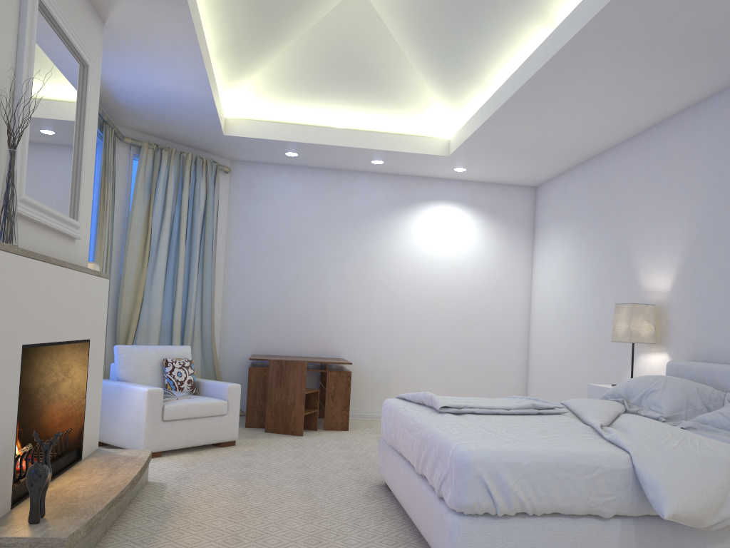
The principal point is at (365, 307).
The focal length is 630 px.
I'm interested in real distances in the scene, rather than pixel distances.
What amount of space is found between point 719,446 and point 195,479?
8.70ft

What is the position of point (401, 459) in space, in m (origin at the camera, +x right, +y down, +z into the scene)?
(0.18, 0.75, 3.13)

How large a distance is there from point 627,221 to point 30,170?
4.11 m

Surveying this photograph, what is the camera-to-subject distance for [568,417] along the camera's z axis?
2998mm

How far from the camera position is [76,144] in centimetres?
310

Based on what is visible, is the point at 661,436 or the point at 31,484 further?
the point at 661,436

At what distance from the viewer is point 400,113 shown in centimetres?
559

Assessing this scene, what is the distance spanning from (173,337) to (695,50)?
4.44m

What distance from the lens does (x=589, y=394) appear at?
4487 mm

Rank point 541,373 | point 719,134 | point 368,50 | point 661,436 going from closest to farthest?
point 661,436 < point 719,134 < point 368,50 < point 541,373

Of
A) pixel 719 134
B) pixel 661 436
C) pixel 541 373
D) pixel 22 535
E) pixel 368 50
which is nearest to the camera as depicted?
pixel 22 535

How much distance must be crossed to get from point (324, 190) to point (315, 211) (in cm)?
24

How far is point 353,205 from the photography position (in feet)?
21.0

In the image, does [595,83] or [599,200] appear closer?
[595,83]

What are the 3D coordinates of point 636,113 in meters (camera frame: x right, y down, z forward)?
(1.89, -1.35, 4.38)

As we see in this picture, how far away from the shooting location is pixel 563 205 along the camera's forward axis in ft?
19.7

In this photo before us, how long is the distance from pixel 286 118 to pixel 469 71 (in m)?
1.71

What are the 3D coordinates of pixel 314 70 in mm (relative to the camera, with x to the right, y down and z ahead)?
(-419, -1947, 5193)

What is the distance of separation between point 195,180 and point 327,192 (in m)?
1.31

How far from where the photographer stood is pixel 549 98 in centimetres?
419

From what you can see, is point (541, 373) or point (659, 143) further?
point (541, 373)

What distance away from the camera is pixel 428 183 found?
652 cm

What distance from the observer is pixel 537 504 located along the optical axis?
2.21 meters
